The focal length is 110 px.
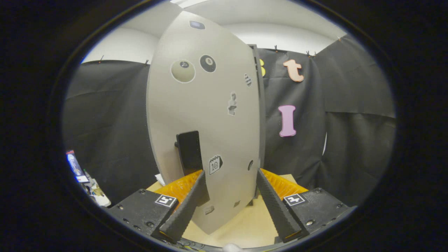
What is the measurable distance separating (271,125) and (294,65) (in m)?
0.712

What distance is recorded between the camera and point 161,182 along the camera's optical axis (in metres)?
0.589

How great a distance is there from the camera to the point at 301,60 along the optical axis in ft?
2.338

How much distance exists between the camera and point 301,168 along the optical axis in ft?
2.813

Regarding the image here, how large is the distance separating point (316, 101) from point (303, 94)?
15.6 cm

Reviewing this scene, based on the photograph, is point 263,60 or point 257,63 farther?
point 263,60

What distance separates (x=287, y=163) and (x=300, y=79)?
0.903m

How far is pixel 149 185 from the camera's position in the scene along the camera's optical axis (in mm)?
819

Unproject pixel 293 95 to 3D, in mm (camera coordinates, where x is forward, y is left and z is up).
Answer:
(818, -573, 314)

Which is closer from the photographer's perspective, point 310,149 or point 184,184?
point 184,184

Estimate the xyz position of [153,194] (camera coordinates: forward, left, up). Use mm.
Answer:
(65, 66, -70)

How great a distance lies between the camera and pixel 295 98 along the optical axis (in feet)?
2.678

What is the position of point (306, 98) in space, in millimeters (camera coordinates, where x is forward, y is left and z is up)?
(783, -696, 291)

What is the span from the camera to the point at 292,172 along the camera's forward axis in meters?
0.893

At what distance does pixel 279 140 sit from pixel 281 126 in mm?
144

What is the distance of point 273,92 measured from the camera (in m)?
0.871

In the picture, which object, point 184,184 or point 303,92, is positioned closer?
point 184,184

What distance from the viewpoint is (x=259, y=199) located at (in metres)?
0.558

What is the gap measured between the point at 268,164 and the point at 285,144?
260mm

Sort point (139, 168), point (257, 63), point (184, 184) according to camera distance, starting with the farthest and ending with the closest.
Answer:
point (139, 168) → point (257, 63) → point (184, 184)

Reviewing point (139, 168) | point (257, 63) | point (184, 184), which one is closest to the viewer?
point (184, 184)

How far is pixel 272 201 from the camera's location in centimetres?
7.7

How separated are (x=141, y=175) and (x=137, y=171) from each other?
6.9 centimetres
